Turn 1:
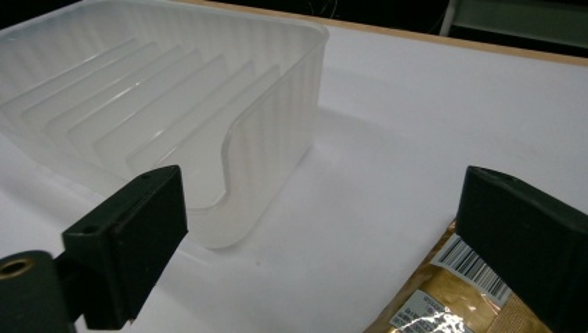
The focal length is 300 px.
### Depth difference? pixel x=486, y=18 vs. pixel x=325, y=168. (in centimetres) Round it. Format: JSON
{"result_cm": 110}

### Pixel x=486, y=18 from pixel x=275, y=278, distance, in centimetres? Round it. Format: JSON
{"result_cm": 162}

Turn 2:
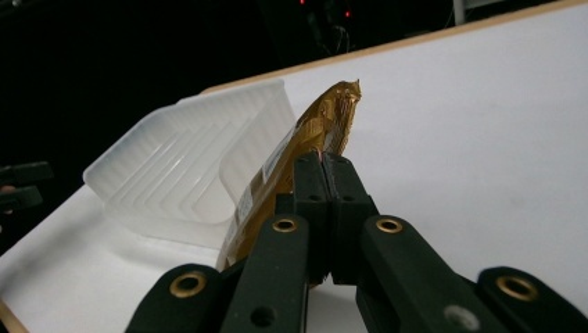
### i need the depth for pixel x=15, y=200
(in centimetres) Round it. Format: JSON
{"result_cm": 34}

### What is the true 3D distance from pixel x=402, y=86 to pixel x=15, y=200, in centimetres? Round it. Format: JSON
{"result_cm": 46}

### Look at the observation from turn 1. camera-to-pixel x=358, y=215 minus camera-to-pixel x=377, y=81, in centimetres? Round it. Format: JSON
{"result_cm": -12}

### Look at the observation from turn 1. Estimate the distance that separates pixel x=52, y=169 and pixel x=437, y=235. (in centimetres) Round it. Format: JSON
{"result_cm": 29}

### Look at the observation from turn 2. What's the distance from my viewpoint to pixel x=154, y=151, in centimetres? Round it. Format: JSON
{"result_cm": 39}

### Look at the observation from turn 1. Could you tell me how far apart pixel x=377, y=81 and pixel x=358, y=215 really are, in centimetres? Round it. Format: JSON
{"result_cm": 18}

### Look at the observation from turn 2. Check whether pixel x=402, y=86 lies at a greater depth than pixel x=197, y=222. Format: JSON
{"result": true}

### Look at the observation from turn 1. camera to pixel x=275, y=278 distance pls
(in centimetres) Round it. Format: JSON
{"result_cm": 18}

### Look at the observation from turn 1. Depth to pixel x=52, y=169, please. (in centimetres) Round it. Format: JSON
{"result_cm": 24}

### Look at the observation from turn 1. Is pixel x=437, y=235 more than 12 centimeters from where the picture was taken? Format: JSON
{"result": true}

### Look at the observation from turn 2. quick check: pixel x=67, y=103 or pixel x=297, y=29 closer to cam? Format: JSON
{"result": "pixel x=67, y=103"}

